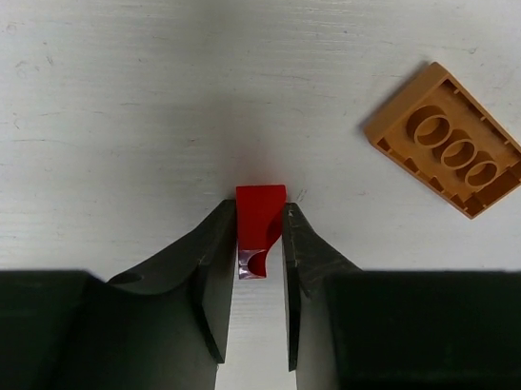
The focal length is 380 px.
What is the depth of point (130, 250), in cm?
15.9
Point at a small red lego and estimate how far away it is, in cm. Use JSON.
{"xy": [258, 233], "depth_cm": 13.8}
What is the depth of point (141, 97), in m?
0.118
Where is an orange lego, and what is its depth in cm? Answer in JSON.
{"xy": [451, 140], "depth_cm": 12.9}
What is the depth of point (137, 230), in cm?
15.3
